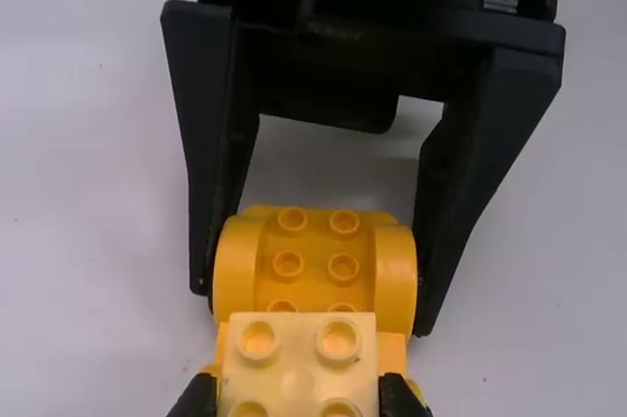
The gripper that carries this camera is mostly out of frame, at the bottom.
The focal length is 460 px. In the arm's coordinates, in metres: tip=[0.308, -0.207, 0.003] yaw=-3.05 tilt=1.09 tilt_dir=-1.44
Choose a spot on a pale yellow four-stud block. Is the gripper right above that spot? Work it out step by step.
Pale yellow four-stud block: at (299, 356)
Spot straight below the gripper: (303, 403)
Error right in the picture ≈ -0.001 m
Error up in the picture ≈ 0.008 m
Picture right, in the arm's axes = (cos(yaw), sin(yaw)) = (cos(-3.05), sin(-3.05)) = (-0.996, -0.091)
Picture up, in the arm's axes = (-sin(yaw), cos(yaw)) = (0.091, -0.996)
Move = error right * picture right + error up * picture up = -0.001 * (-0.996, -0.091) + 0.008 * (0.091, -0.996) = (0.002, -0.008) m
Target = tip + move = (0.308, -0.207) + (0.002, -0.008) = (0.310, -0.215) m
Length of the move = sqrt(0.002^2 + (-0.008)^2) = 0.008 m
Lined up (within 0.02 m)? 0.008 < 0.02, so yes
